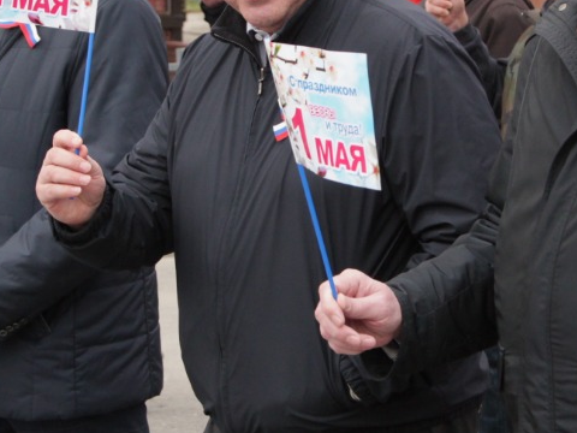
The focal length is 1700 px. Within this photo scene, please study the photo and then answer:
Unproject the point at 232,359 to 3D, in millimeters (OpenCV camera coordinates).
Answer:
(-102, 261, 3134)

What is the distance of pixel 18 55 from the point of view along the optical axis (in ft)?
12.6

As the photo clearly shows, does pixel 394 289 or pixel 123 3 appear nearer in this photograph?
pixel 394 289

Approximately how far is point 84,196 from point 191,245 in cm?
23

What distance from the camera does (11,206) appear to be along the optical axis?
12.5 feet

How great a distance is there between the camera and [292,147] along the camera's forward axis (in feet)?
9.82

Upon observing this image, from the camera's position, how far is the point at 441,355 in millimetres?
2988

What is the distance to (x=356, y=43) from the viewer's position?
10.3 ft

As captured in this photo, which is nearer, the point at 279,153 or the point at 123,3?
the point at 279,153

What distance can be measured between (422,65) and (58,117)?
1.03 meters

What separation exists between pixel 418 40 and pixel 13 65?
1.11m

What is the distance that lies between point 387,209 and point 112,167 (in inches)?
31.6

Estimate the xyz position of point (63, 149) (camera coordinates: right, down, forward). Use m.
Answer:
(-0.43, -0.13, 3.25)

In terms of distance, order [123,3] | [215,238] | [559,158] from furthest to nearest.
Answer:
[123,3] > [215,238] > [559,158]

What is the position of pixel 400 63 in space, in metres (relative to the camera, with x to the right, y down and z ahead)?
(0.21, -0.28, 3.11)

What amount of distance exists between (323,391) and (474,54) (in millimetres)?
2231

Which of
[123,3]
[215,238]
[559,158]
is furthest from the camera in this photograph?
[123,3]

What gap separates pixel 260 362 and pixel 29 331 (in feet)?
2.84

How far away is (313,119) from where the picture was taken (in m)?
2.87

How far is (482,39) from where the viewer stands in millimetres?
5840

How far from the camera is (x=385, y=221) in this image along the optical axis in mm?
3132

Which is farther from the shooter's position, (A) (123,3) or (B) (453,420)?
(A) (123,3)

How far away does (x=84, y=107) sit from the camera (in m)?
3.71
